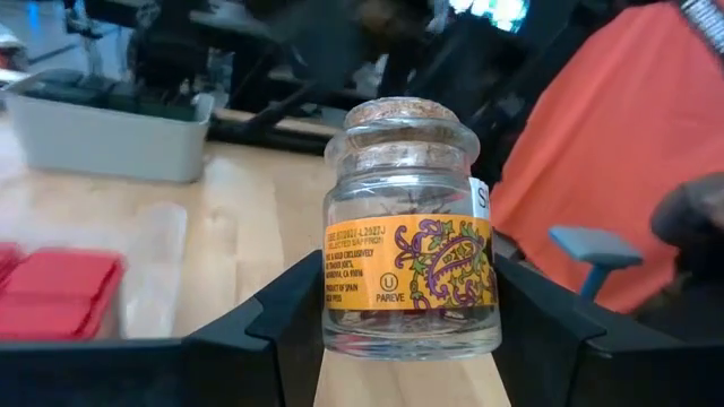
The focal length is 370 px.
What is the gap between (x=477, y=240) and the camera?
0.082m

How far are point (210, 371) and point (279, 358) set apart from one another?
2.3 cm

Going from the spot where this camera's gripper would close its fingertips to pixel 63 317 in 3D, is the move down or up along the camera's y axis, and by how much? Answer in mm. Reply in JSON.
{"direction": "down", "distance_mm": 32}

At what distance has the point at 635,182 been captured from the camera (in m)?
1.581

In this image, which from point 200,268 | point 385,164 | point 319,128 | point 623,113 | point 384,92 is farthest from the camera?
point 623,113

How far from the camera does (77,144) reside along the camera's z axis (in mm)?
397

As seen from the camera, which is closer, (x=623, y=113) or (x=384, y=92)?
(x=384, y=92)

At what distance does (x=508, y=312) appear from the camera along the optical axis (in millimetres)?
81

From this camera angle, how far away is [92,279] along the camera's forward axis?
0.619 ft

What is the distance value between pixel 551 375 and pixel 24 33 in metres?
4.666

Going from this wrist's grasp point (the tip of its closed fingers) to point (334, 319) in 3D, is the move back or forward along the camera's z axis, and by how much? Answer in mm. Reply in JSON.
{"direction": "back", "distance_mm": 26}

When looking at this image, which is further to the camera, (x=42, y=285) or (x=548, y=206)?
(x=548, y=206)

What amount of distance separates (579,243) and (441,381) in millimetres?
539

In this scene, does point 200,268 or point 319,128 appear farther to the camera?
point 319,128

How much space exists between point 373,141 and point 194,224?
358 millimetres

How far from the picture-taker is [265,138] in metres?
0.623

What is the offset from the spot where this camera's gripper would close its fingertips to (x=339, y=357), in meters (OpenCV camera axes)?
(-0.030, 0.102, 0.185)

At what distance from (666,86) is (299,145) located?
167.2 centimetres

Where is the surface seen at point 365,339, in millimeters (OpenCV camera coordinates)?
(0, 28, 77)

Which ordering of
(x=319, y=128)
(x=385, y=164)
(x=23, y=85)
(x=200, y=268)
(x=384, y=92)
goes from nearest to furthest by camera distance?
1. (x=385, y=164)
2. (x=200, y=268)
3. (x=23, y=85)
4. (x=384, y=92)
5. (x=319, y=128)

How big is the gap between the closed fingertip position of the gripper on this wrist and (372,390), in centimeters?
20.5

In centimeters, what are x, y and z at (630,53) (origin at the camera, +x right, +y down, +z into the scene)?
(119.5, -69.1, 163.1)

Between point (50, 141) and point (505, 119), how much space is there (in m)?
0.693

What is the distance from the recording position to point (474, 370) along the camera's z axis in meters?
0.321

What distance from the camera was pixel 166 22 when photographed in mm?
480

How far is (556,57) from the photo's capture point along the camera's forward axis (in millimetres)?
683

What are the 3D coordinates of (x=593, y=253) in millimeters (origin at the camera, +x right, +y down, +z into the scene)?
(428, 88, 683)
